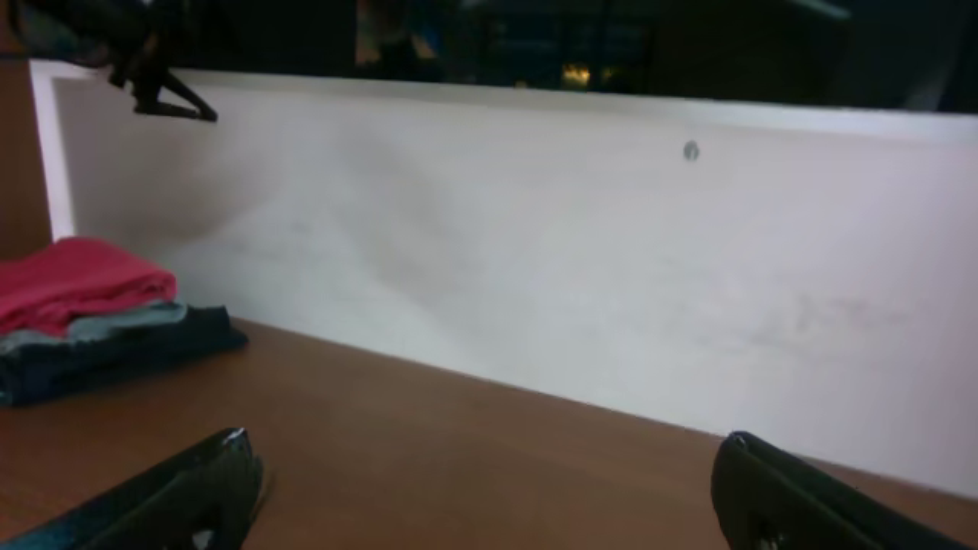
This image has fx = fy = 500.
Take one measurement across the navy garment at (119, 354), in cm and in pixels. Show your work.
Real size ≈ 5.5 cm
Edges: (115, 337), (125, 380)
Size in pixels = √((125 - 115)² + (380 - 337)²) = 44 px
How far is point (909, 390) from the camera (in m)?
0.529
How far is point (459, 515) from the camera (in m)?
0.431
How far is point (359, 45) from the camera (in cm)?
70.1
